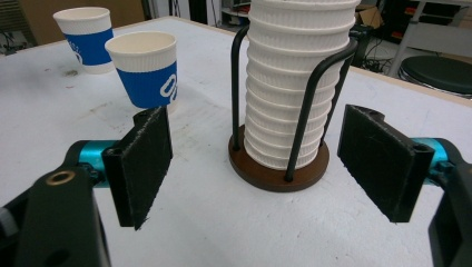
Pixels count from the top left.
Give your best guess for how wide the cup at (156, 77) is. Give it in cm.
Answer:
6
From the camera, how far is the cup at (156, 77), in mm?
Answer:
277
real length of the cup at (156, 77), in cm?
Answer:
10
